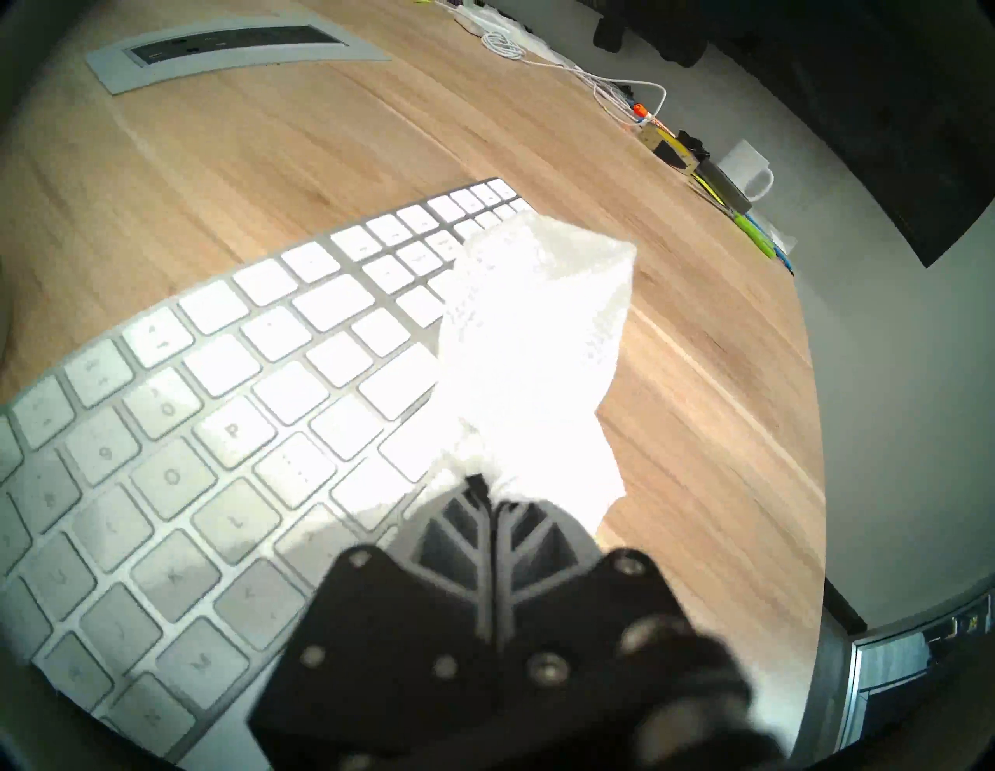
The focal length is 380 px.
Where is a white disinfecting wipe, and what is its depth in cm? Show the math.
Position in the image: (532, 345)
Edge pixels: (441, 365), (614, 374)
Apparent size = √((614 - 441)² + (374 - 365)²) = 173 px
Real size ≈ 6.2 cm
Depth = focal length × real size / apparent size = 380 × 6.2 / 173 = 13.6 cm
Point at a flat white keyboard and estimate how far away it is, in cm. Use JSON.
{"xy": [241, 408], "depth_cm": 9.7}
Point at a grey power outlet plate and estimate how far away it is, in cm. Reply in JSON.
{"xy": [238, 49], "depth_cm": 21.1}
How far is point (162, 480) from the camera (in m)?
0.079
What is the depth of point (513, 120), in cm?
34.0
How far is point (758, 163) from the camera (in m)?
0.650
